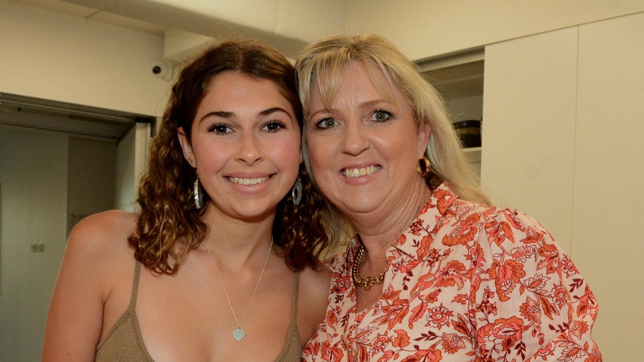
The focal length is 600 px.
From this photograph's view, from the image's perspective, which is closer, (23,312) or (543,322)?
(543,322)

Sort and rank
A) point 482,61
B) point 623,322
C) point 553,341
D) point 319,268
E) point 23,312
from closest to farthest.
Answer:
point 553,341
point 319,268
point 623,322
point 482,61
point 23,312

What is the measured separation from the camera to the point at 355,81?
1604mm

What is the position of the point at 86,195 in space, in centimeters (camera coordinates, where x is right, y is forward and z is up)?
(-171, 432, -11)

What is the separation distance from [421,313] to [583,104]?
67.2 inches

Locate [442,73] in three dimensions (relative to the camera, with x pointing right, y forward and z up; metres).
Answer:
(0.71, 3.49, 0.63)

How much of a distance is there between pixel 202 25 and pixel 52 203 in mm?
1838

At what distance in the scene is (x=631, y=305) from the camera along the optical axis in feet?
8.08

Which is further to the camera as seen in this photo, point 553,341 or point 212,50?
point 212,50

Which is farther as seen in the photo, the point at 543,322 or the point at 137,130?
the point at 137,130

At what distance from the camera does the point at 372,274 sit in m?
1.72

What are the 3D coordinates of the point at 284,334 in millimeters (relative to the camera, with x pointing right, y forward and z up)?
(-117, 1838, -473)

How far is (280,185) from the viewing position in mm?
1765

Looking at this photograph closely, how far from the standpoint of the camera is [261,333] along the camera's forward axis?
5.95 ft

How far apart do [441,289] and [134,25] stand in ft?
11.9

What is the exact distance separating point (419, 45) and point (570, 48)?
0.91 meters

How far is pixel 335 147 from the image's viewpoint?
5.33 ft

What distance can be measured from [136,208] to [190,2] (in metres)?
1.36

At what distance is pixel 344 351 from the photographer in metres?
1.57

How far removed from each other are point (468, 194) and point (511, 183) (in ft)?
4.41

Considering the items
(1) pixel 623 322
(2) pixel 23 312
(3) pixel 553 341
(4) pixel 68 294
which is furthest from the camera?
(2) pixel 23 312

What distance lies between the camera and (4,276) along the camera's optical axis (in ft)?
13.0

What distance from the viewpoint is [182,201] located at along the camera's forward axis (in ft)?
6.34
